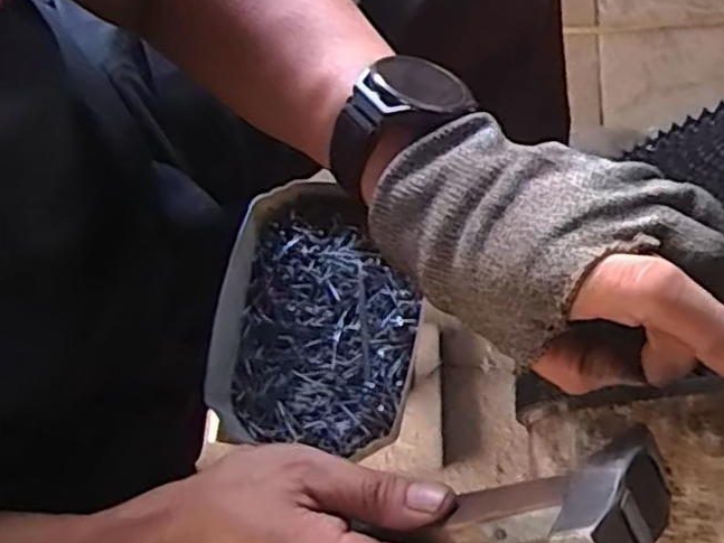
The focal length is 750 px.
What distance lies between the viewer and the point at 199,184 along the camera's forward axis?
1.751ft

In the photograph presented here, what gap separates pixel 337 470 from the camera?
1.060ft

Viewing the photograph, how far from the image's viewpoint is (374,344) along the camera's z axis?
0.52m

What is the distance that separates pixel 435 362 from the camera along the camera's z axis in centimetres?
91.1

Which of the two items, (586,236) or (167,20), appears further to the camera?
(167,20)

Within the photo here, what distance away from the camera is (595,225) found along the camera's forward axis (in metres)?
0.26

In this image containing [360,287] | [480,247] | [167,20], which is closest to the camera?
[480,247]

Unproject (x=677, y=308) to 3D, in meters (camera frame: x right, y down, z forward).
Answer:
(0.100, 0.012, 0.232)

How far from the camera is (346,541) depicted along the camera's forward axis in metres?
0.31

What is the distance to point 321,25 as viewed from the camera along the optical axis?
14.19 inches

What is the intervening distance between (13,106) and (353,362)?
273mm

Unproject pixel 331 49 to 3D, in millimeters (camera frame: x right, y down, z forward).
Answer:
(-13, -101, 352)

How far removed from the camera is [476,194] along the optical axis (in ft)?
0.97

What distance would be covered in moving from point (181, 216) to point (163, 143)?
0.05 m

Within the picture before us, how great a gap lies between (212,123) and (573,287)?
34.9cm

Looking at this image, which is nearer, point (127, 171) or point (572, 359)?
point (572, 359)

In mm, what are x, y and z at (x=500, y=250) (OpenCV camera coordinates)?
(51, -8, 276)

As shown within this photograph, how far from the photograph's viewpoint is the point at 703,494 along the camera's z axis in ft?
0.97

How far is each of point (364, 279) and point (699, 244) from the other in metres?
0.29

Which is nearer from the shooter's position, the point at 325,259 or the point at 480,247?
the point at 480,247

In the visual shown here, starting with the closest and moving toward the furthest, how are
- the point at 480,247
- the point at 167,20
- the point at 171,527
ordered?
the point at 480,247 → the point at 171,527 → the point at 167,20

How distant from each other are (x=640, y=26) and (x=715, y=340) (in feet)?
2.88

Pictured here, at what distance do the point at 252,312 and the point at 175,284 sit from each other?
0.06m
